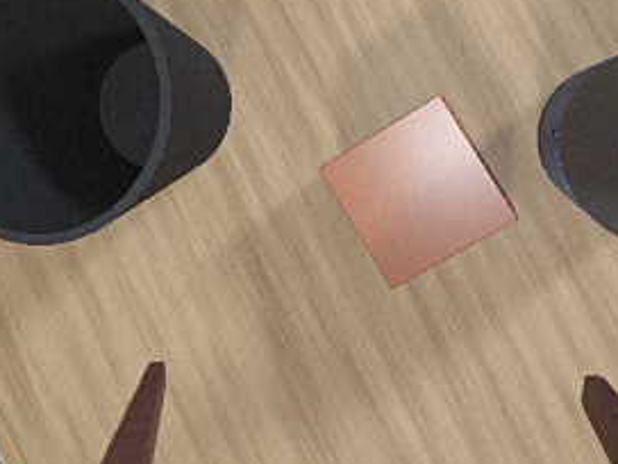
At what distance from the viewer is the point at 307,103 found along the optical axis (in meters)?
0.306

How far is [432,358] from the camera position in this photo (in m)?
0.310

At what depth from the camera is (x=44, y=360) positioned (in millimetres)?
337

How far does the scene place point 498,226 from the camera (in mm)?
258

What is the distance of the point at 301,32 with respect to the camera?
303 millimetres

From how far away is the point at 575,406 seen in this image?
303mm

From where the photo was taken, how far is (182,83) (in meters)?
0.228

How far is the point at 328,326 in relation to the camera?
315mm

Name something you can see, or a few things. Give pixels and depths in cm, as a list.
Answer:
- cup [57,101]: 29.0 cm
- cube [419,192]: 26.1 cm
